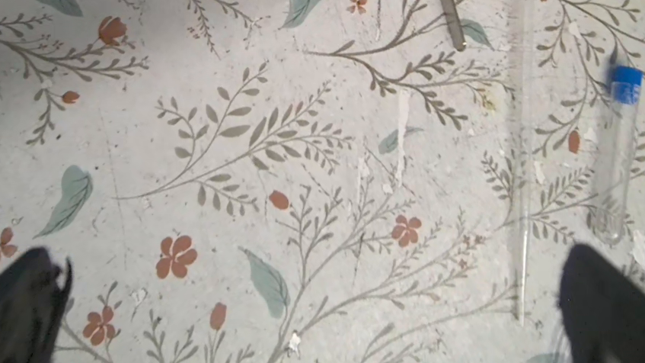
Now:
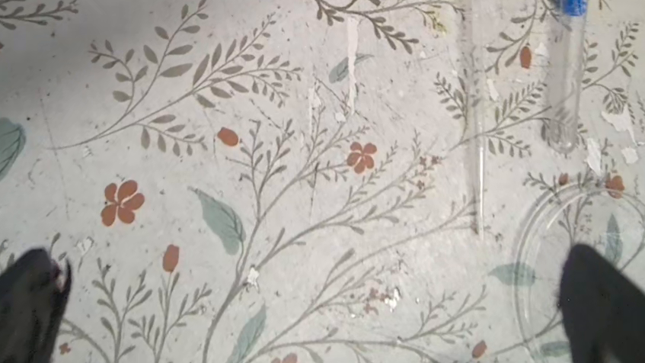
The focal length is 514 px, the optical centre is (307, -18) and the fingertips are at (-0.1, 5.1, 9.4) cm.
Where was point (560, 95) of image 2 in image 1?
[608, 182]
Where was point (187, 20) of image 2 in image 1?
[248, 83]
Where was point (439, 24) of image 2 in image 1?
[488, 102]
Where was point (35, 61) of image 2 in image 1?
[106, 113]
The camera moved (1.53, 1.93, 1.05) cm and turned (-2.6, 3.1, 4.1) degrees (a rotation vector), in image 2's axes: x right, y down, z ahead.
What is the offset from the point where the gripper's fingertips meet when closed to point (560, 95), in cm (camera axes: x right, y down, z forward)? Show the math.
Match in image 1: (608, 182)
Lens distortion: small, but non-square pixels can throw off triangulation
Depth by eye ≈ 26.9 cm
Right of the camera ≈ 13.3 cm
Down from the camera ≈ 5.5 cm
From the fingertips = (right, down, depth) - fingertips = (13.3, 5.5, 26.9) - (-0.1, 5.1, 9.4) = (13.4, 0.4, 17.5) cm
Between the fingers? no
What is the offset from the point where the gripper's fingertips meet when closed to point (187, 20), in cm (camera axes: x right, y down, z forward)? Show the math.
Match in image 1: (248, 83)
Lens distortion: small, but non-square pixels can throw off triangulation
Depth by eye ≈ 22.5 cm
Right of the camera = (x - centre x) · depth / focal length = (187 - 307) · 22.5 / 514 = -5.3 cm
Down from the camera = (y - centre y) · depth / focal length = (20 - (-18)) · 22.5 / 514 = 1.7 cm
From the fingertips = (right, down, depth) - fingertips = (-5.3, 1.7, 22.5) - (-0.1, 5.1, 9.4) = (-5.2, -3.4, 13.1) cm
Between the fingers? no
